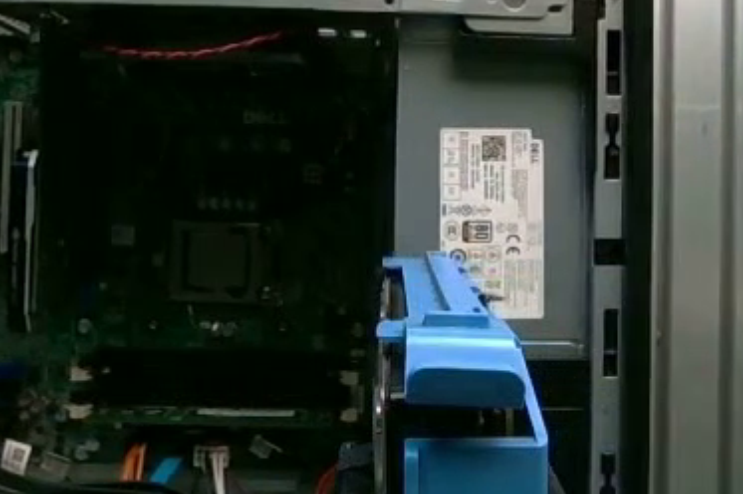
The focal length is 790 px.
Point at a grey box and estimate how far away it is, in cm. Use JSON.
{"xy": [498, 74], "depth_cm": 32.2}
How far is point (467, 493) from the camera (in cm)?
10.8
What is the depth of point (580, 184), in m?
0.322
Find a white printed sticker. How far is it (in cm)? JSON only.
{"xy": [491, 202], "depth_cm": 32.1}
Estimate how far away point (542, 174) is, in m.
0.322
